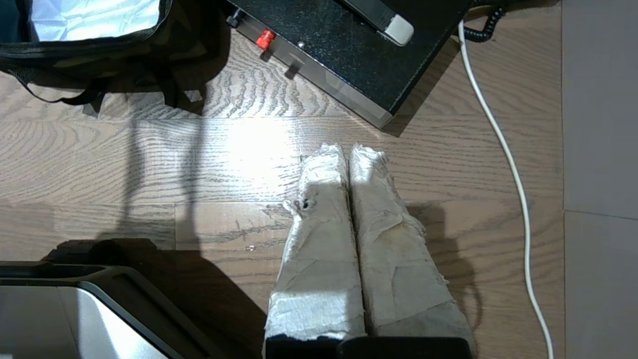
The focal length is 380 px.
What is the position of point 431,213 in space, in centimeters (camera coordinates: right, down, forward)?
(17.1, 5.2, 57.8)

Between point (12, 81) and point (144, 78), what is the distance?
0.22 metres

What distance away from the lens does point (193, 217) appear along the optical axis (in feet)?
1.93

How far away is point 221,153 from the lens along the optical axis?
22.94 inches

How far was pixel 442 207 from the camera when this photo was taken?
576 millimetres

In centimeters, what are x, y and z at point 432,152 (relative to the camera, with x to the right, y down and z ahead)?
(17.0, -4.0, 57.3)

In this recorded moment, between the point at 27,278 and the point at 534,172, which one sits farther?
the point at 534,172

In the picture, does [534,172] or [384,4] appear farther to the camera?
[534,172]

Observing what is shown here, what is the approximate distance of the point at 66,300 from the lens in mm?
339

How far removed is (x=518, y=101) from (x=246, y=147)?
414 mm

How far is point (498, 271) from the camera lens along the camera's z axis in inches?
22.90

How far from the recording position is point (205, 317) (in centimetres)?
59.6

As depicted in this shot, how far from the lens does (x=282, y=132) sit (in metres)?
0.58

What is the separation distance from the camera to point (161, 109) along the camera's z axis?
1.908 ft

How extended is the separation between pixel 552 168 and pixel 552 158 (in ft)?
0.05

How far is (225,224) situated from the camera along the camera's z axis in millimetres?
587

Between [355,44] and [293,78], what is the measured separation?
0.17 m

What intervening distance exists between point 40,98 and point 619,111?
80.6cm

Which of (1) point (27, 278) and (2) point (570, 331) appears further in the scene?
(2) point (570, 331)

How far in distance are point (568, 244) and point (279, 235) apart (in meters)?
0.43

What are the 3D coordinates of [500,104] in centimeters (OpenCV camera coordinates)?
(27.0, -11.1, 56.5)
